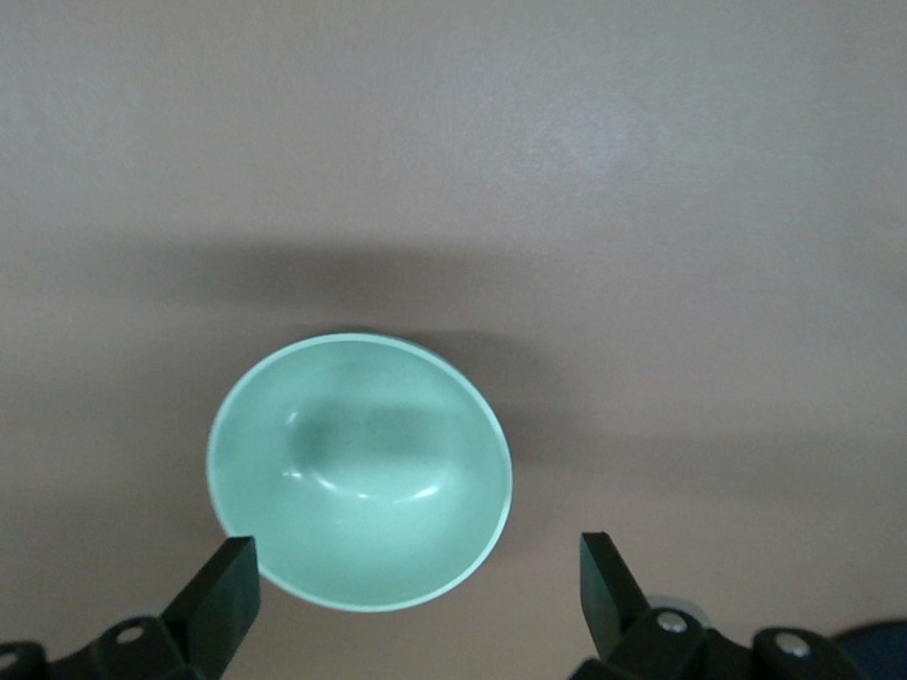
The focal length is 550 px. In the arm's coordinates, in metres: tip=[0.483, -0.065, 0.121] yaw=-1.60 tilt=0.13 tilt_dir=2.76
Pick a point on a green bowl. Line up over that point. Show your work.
Green bowl: at (363, 469)
Spot straight below the gripper: (443, 406)
Offset right in the image ≈ -0.043 m
Offset up in the image ≈ -0.036 m
Image right, in the arm's axes = (cos(yaw), sin(yaw)) = (cos(-1.60), sin(-1.60)) = (-0.029, -1.000)
Image up, in the arm's axes = (-sin(yaw), cos(yaw)) = (1.000, -0.029)
Move = offset right × image right + offset up × image up = -0.043 × (-0.029, -1.000) + (-0.036) × (1.000, -0.029) = (-0.035, 0.044) m
Goal = tip + move = (0.483, -0.065) + (-0.035, 0.044) = (0.448, -0.021) m
Distance to move = √((-0.035)² + 0.044²) = 0.056 m
Lined up before moving (within 0.02 m)? 0.056 ≥ 0.02, so no
